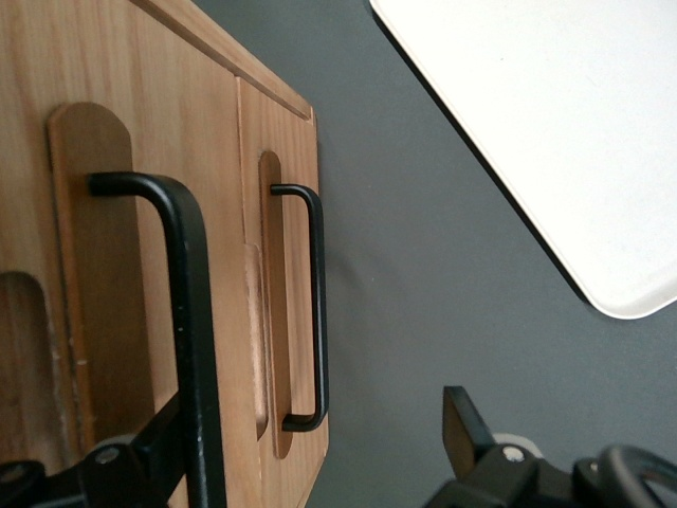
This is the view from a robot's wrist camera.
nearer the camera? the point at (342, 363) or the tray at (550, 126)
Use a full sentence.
Of the tray at (550, 126) and the point at (342, 363), the one nearer the lens is the tray at (550, 126).
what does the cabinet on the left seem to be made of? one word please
wood
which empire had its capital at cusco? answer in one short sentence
the inca empire had its capital at cusco.
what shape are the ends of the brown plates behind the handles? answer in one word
rounded
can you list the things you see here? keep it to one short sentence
there's a light brown cabinet with black handles, a white tray-like object with rounded corners, a grey surface and some black gripper parts.
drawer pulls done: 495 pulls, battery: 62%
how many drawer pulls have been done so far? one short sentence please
495 drawer pulls have been done so far.
